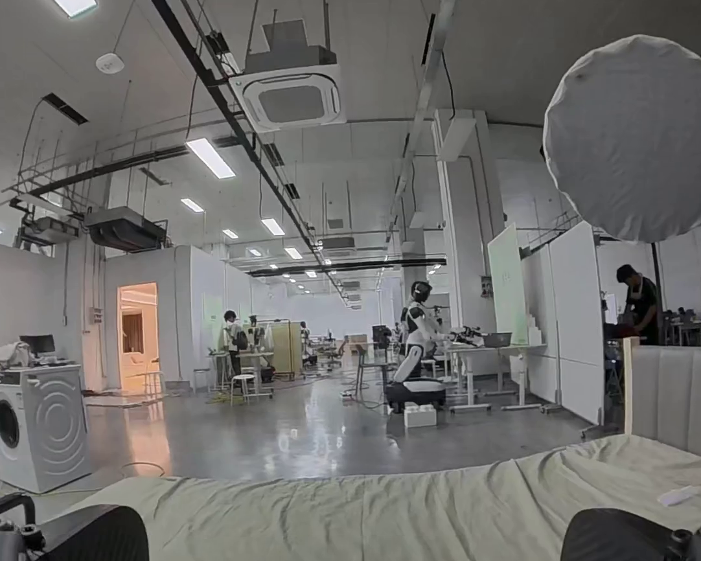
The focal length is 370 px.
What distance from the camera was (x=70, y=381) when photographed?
207.1 cm

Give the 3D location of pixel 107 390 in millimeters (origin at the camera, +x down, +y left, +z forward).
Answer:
(2045, 4880, 6107)

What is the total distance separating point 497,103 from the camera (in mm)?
6095

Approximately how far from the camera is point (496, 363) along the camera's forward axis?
5.281 metres

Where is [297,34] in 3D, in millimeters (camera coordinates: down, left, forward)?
(-3509, 755, 4515)

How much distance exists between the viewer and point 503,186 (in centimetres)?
669.9

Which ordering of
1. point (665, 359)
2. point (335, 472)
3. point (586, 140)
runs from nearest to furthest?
point (665, 359) < point (586, 140) < point (335, 472)

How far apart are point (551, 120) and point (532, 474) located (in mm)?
1225

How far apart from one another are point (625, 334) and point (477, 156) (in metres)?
4.388

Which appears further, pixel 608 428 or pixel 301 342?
pixel 301 342

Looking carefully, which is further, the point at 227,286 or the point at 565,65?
the point at 227,286

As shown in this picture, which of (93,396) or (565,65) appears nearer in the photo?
(565,65)

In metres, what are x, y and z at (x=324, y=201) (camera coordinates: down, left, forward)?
(-1.830, 0.605, 8.446)

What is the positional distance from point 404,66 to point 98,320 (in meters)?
7.489

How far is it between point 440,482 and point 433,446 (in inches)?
77.92

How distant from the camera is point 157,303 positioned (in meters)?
6.860

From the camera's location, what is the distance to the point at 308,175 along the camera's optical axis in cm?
815.5

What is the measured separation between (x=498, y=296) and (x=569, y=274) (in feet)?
5.086

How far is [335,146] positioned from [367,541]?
24.916 ft

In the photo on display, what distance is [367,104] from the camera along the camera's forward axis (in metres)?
6.313

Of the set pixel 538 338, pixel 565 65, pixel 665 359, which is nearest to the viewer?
pixel 665 359

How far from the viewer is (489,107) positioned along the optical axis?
20.513 feet

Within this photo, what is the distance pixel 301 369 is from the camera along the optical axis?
7.028 meters
